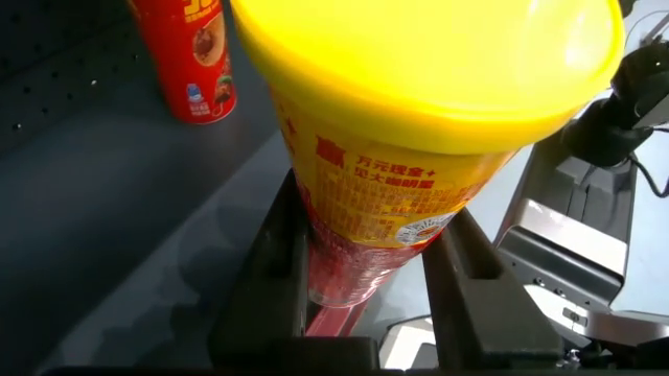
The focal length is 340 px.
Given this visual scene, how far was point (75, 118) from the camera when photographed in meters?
0.306

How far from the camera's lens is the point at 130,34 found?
0.329m

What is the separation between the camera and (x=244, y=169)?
0.302m

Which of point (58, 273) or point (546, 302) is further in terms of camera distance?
point (546, 302)

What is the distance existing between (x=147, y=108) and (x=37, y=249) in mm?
151

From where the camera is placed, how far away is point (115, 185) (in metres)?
0.276

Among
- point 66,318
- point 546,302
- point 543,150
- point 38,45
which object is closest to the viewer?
point 66,318

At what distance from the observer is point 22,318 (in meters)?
0.217

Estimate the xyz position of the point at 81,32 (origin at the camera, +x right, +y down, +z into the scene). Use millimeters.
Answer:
(-218, -136, 290)

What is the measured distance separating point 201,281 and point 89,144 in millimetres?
165

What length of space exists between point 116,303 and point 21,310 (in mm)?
57

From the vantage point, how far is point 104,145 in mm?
295

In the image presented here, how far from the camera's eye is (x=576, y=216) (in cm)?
42.2

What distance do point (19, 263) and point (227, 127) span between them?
0.186 metres

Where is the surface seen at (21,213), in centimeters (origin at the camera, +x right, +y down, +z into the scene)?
(-23.5, 1.7, 25.3)

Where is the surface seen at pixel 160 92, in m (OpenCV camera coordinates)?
(-0.172, -0.098, 0.337)

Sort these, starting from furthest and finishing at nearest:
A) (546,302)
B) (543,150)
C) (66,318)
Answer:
1. (543,150)
2. (546,302)
3. (66,318)

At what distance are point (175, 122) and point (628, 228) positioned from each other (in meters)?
0.541

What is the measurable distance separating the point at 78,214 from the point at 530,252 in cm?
46.4

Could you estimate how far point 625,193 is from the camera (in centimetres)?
45.3

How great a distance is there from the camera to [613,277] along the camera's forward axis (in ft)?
1.237

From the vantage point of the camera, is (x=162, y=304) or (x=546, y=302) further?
(x=546, y=302)

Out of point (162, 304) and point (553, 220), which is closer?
point (162, 304)
